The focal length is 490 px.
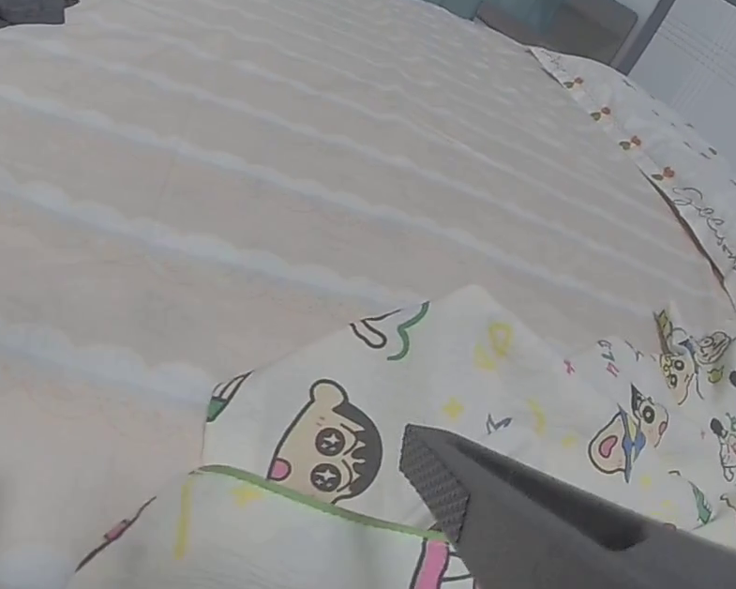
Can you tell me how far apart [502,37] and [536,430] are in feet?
3.979

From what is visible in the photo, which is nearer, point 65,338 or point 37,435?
point 37,435

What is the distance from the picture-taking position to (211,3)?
454 millimetres

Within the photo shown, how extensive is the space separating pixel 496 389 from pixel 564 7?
1704 mm

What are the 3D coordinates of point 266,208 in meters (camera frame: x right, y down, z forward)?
(-0.055, -0.048, 0.268)

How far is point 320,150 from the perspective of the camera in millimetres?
341

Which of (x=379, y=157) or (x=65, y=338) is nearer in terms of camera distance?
(x=65, y=338)

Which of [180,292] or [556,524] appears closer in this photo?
[556,524]

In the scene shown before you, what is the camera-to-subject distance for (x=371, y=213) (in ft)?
1.052

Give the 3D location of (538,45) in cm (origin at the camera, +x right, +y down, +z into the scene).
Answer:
(57.5, -72.4, 143.9)

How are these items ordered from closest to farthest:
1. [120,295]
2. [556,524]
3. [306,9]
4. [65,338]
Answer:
[556,524] < [65,338] < [120,295] < [306,9]

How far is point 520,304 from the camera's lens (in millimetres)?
344

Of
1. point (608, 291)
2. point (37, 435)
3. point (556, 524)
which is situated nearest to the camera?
point (556, 524)

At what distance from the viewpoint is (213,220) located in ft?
0.786

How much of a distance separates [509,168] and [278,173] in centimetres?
30.3

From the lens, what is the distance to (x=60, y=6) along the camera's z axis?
0.941ft

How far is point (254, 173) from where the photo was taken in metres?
0.283

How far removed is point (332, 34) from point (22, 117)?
0.444 meters

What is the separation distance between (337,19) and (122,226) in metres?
0.547

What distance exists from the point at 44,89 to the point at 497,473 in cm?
30.3

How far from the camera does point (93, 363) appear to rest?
6.29 inches

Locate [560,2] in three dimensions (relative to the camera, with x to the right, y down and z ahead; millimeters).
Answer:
(740, -946, 1558)

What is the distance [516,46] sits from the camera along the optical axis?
1.156 m
